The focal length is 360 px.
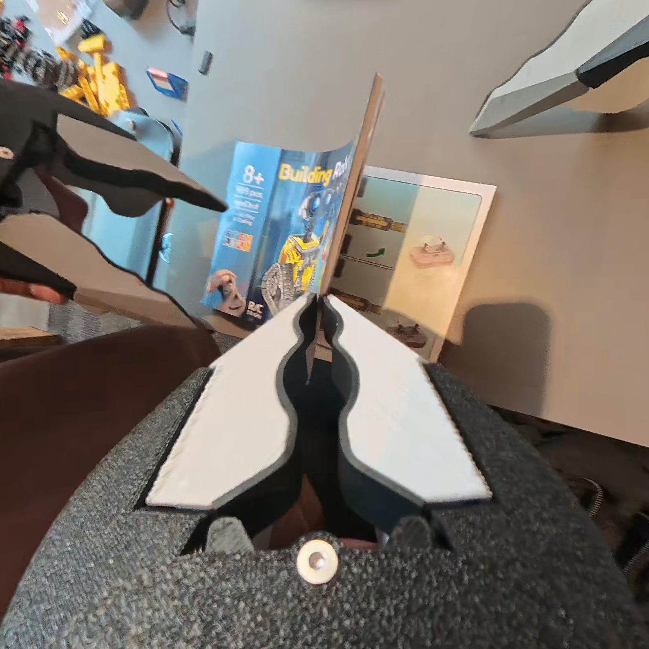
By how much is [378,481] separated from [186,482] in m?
0.04

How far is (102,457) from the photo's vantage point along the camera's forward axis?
0.20 m

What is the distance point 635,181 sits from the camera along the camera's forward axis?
0.19 m

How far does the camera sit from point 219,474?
0.07m

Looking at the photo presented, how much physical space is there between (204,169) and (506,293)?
0.24 meters

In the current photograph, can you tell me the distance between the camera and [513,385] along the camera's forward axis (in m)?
0.22

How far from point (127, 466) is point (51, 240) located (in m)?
0.16

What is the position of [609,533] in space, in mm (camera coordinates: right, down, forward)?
(304, 225, 378)

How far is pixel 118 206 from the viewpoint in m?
0.25

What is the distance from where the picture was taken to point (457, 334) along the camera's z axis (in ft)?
0.74

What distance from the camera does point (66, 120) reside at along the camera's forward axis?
0.20 metres

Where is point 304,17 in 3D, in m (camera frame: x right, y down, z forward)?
(-0.015, -0.213, 0.255)

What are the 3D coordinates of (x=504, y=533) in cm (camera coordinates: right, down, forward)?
(3.0, 3.5, 5.9)

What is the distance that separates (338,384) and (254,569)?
0.06m

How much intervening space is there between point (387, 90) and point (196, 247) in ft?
0.60

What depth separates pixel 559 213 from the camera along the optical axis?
0.20 meters

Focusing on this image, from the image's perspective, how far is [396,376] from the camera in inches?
3.66
